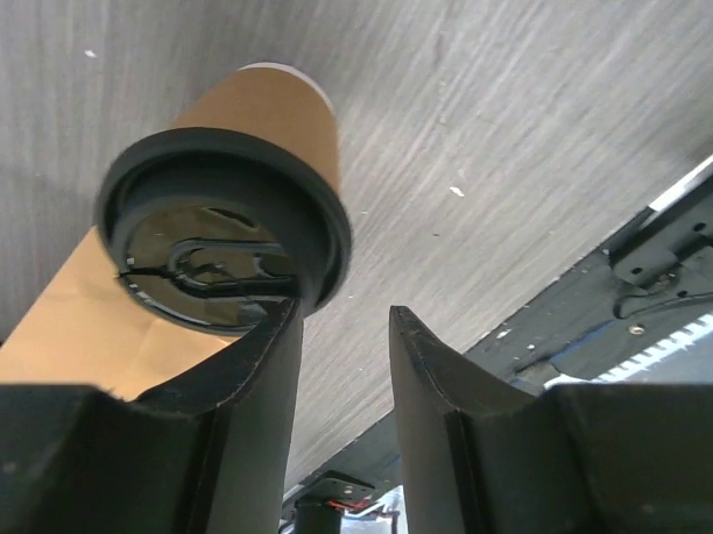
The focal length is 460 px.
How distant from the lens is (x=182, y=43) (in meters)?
0.206

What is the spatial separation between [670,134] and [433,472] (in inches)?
9.01

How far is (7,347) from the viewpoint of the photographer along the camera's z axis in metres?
0.208

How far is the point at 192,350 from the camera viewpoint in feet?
0.832

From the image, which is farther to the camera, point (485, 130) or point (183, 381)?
point (485, 130)

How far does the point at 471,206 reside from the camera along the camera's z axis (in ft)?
0.851

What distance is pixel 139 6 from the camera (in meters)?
0.196

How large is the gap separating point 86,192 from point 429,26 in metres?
0.215

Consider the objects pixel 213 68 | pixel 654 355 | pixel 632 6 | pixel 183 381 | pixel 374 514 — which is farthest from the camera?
pixel 374 514

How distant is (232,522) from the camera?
0.074 meters

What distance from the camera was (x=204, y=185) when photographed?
0.428 ft

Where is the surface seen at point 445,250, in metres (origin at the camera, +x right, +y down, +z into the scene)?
(0.055, -0.010, 0.285)

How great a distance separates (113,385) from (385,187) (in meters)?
0.175

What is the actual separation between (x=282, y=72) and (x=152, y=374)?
0.542ft

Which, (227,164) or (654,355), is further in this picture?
(654,355)

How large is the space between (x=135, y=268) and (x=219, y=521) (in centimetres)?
11.0

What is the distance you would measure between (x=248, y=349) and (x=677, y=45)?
0.712ft

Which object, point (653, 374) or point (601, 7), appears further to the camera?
point (653, 374)

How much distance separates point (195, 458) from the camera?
5.2cm

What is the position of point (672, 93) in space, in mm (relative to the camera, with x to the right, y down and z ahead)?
(145, -80, 207)

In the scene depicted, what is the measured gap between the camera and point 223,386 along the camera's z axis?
0.080 m

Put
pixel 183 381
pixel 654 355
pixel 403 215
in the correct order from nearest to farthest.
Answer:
pixel 183 381
pixel 403 215
pixel 654 355

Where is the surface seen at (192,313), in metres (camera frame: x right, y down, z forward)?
(-0.062, 0.018, 0.171)
